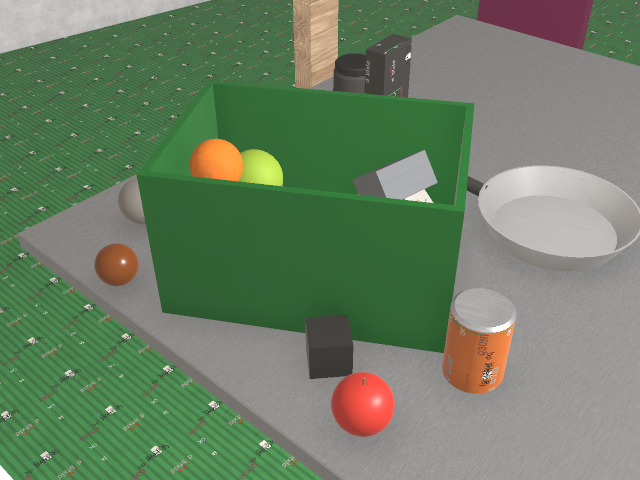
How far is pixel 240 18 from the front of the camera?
153.50 inches

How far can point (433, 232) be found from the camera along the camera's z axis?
820 millimetres

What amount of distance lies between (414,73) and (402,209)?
0.848m

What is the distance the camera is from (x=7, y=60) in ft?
11.445

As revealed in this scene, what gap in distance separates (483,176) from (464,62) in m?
0.470

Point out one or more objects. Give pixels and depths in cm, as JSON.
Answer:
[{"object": "can", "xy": [478, 340], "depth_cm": 81.8}, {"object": "cube", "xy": [329, 346], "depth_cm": 86.6}]

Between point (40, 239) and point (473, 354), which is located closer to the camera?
point (473, 354)

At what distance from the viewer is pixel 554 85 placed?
5.030 ft

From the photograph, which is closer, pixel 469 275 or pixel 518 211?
pixel 469 275

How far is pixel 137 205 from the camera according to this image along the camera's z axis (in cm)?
110.4

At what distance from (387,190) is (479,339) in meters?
0.228

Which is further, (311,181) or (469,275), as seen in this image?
(311,181)

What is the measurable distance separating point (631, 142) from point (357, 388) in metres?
0.834

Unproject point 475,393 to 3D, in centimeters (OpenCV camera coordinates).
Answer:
(18.5, 18.2, 87.0)

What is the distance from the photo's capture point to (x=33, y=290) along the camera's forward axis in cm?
217.4

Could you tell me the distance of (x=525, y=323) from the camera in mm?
971

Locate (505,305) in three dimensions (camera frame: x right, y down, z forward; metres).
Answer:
(0.212, 0.075, 0.837)

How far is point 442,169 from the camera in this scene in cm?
105.7
